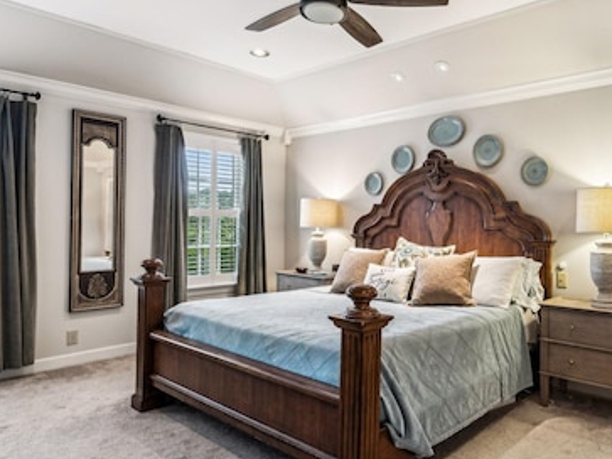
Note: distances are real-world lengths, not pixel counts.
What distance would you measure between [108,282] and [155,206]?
0.82m

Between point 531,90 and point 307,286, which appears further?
point 307,286

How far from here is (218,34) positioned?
4152 mm

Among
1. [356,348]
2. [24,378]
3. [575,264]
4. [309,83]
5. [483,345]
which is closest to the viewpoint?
[356,348]

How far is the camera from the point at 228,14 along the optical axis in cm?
373

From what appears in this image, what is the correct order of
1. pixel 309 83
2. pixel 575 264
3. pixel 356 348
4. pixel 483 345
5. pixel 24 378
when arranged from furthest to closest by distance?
1. pixel 309 83
2. pixel 24 378
3. pixel 575 264
4. pixel 483 345
5. pixel 356 348

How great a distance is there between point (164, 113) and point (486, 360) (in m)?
3.93

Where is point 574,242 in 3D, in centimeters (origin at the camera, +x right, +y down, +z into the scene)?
(212, 10, 349)

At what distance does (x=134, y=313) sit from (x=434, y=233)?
3.02 m

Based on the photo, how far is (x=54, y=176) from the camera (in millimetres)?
4593

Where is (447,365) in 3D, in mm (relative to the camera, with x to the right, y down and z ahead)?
(785, 752, 2556)

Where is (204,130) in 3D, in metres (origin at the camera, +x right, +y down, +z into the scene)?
(-1.03, -1.05, 5.48)

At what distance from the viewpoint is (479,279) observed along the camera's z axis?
11.3 ft

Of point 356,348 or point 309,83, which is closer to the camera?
point 356,348

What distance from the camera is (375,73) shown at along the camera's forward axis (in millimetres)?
4470

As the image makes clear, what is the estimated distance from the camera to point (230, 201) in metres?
5.74

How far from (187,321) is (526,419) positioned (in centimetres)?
233

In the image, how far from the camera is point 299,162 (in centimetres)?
601

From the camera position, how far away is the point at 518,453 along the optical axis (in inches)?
100

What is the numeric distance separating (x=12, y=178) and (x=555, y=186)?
4307 mm

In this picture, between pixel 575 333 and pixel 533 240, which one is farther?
pixel 533 240

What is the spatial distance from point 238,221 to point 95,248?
4.84 ft

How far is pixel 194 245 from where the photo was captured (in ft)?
17.9
